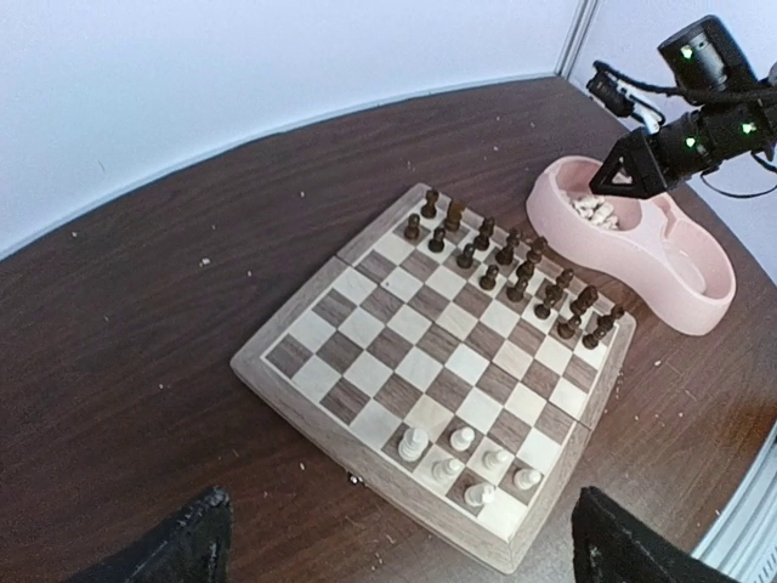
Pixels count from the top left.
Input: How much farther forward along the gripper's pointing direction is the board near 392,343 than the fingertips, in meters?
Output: 0.240 meters
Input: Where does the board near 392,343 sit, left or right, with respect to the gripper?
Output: Left
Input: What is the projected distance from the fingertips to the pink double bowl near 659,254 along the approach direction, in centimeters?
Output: 33.2 centimeters
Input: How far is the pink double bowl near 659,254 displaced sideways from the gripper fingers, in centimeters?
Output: 29.4 centimeters right
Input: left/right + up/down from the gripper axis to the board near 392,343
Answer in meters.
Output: 0.010 meters left, then 0.088 meters down
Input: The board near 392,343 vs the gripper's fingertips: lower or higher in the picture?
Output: Higher
